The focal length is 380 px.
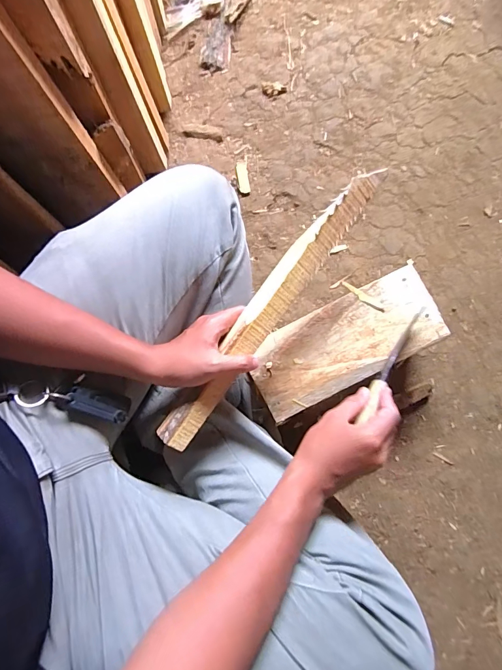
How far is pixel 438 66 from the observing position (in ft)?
2.457

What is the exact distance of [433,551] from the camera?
609 millimetres

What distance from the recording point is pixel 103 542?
38.3cm

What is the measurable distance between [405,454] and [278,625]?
36.5 centimetres

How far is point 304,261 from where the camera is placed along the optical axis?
0.452m

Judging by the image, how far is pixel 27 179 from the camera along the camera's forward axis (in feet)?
1.847

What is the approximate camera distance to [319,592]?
37.4 centimetres

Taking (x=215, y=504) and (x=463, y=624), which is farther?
(x=463, y=624)

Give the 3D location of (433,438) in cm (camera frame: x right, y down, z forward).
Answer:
(30.2, 17.2, 63.9)

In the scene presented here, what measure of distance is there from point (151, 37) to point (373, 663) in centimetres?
103.4

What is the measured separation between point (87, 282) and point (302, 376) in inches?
11.98

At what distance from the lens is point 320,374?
538 mm

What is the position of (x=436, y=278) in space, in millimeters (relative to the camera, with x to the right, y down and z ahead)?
(332, -102, 683)

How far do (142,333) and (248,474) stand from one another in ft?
0.708

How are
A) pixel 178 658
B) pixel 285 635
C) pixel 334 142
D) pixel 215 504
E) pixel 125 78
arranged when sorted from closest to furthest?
pixel 178 658, pixel 285 635, pixel 215 504, pixel 125 78, pixel 334 142

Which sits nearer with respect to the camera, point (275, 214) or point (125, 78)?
point (125, 78)

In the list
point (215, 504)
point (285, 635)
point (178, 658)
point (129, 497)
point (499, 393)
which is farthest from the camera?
point (499, 393)

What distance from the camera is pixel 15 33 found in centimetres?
39.8

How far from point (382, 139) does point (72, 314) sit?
65.2cm

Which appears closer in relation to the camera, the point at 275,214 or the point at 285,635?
the point at 285,635

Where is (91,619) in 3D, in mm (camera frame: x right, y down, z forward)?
(-151, 270, 365)

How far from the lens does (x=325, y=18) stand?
77.6 cm

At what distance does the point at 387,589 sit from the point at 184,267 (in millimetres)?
414
